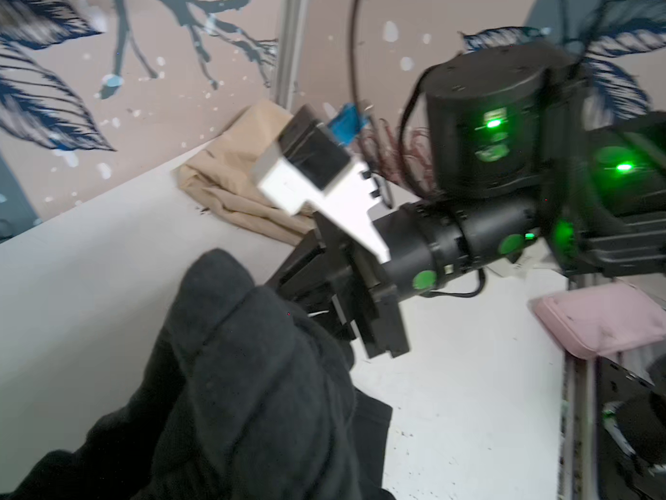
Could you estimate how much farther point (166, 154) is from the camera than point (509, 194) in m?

Just about 0.376 metres.

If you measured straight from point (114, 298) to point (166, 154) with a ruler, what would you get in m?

My estimate is 0.308 metres.

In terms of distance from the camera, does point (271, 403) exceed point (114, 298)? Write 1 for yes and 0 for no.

0

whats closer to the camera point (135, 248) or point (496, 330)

Point (135, 248).

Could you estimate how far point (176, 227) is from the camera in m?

Point (176, 227) sits about 0.478 metres away.

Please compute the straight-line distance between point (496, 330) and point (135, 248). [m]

Around 0.540 metres, point to point.

